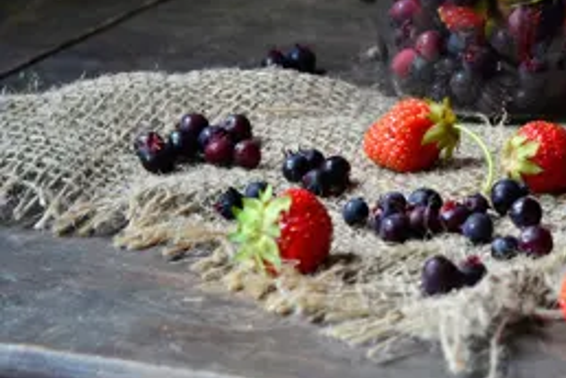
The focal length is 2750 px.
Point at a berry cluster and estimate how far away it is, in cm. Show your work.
Position in the image: (200, 143)
Opposite edges: (134, 148), (259, 141)
Size in the image = sqrt((259 - 134)^2 + (148 - 141)^2) = 125 px
True size ≈ 4.1 cm
Distance = focal length * true size / size in the image = 2750 * 4.1 / 125 = 90.2 cm
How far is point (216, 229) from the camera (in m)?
0.830
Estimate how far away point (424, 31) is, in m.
0.946
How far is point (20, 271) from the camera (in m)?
0.808
